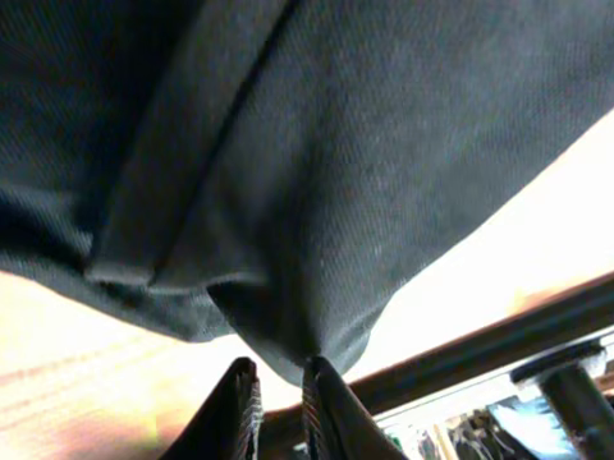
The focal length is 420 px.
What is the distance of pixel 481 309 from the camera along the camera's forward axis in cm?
19.9

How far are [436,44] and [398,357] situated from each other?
0.178 metres

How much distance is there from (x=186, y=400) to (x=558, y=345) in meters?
0.183

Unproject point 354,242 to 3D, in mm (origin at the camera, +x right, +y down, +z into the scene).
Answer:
(10, 3, 90)

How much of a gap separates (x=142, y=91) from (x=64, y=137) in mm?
19

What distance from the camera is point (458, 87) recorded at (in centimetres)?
7.9

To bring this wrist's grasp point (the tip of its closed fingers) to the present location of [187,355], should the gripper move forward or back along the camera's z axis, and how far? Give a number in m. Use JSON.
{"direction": "forward", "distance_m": 0.070}

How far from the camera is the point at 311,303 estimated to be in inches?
3.73

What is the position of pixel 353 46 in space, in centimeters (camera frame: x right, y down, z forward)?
(0.8, -3.1, 7.1)

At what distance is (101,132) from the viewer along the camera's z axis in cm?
8.1

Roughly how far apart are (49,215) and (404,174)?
0.079m

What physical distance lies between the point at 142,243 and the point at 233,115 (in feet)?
0.125

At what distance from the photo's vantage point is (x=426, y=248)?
10.2 centimetres

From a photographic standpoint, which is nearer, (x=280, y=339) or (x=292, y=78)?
(x=292, y=78)

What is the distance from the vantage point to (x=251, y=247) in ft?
0.318

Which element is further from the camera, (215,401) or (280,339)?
(280,339)

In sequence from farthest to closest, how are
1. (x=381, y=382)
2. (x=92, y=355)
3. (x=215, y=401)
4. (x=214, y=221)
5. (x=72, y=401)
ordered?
(x=381, y=382) → (x=72, y=401) → (x=92, y=355) → (x=214, y=221) → (x=215, y=401)

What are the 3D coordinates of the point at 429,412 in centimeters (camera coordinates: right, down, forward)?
(6.9, 10.4, 24.0)

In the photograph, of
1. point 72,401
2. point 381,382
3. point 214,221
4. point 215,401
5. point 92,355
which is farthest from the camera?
point 381,382

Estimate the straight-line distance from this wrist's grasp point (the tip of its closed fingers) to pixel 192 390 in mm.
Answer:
116

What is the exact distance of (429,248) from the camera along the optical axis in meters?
0.102

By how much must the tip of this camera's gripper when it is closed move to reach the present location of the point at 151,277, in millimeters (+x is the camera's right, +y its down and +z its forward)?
(-32, -22, 7)

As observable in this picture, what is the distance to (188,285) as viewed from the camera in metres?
0.103

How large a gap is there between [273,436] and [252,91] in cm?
22.6

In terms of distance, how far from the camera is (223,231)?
95 millimetres

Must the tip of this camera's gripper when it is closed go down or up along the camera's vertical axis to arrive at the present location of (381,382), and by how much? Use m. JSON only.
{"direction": "down", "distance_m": 0.050}

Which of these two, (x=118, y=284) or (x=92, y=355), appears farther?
(x=92, y=355)
